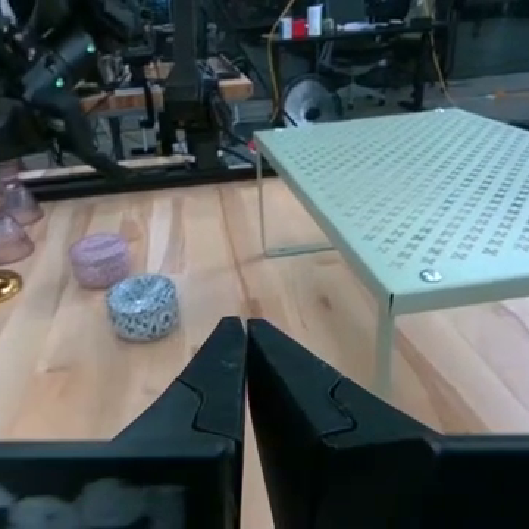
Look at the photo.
Horizontal centring check: should the patterned holder at [143, 294] move left or right, with the camera held still?
right
What camera-frame translation would place the ribbed pink holder at [100, 259] exactly where the patterned holder at [143, 294] is (left/right, up/down, forward/back)?
right: 0.053 metres, down: 0.030 metres and back: 0.077 metres
Does the patterned holder at [143, 294] measure under 0.08 metres across? Return a boolean.
true
